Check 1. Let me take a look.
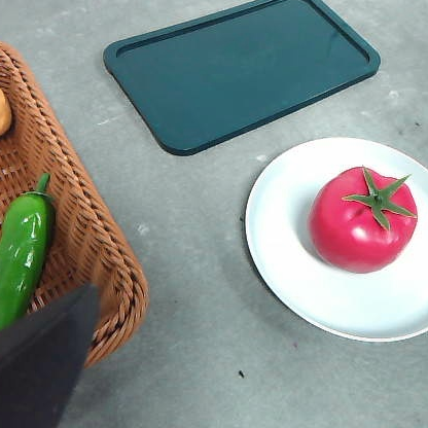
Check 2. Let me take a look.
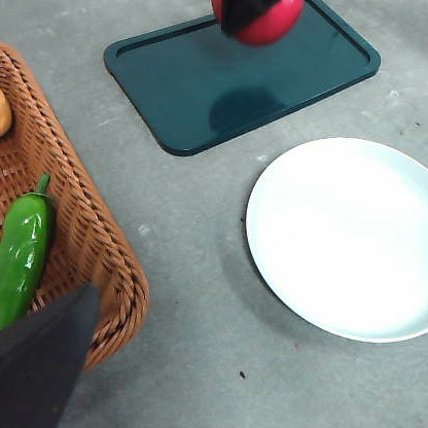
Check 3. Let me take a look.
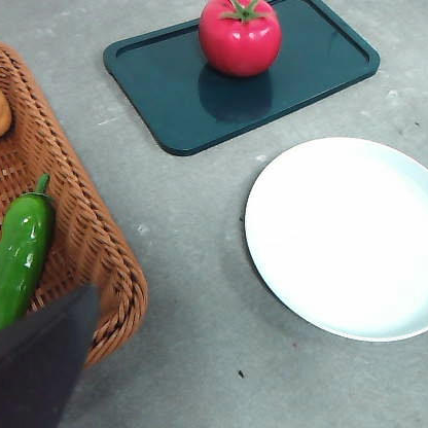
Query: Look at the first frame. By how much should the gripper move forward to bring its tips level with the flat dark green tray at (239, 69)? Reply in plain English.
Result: 397 millimeters or so.
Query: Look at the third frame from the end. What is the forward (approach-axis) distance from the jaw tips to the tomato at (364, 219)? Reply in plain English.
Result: Something like 197 millimeters.
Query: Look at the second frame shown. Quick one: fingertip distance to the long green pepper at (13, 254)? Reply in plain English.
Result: 254 millimeters away.
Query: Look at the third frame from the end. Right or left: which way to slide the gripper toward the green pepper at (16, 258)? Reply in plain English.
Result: Left.
